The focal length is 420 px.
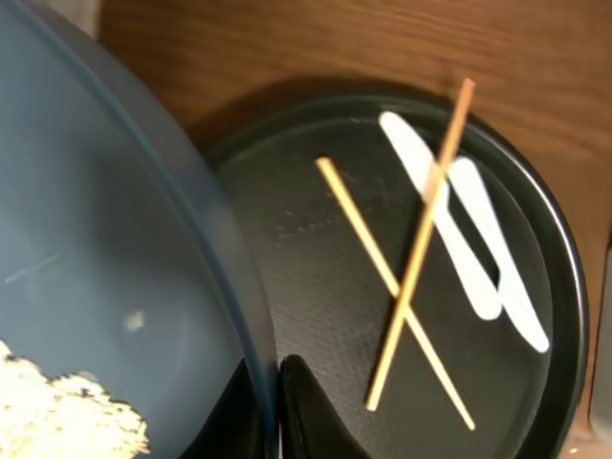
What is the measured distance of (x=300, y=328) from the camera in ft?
0.942

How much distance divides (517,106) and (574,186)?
8.5 centimetres

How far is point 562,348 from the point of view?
34.5 centimetres

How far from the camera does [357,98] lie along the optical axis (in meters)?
0.283

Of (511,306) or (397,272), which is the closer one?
(397,272)

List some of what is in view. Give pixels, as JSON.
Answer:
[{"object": "blue bowl", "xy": [28, 230]}]

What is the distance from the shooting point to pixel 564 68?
346 millimetres

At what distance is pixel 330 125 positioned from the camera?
11.19 inches

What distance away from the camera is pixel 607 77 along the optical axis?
359mm

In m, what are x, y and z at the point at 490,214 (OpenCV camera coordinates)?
(0.137, -0.011, 0.321)

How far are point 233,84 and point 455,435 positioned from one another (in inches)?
12.17

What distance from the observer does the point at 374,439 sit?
1.014 ft

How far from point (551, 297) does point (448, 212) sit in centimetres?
12.0

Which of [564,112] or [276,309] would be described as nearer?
[276,309]

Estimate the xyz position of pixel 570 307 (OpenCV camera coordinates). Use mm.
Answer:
(208, 62, 341)

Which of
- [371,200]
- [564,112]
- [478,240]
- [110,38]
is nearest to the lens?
[110,38]

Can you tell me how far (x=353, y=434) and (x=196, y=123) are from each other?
245mm

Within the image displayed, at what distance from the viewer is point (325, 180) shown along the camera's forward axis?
11.26 inches
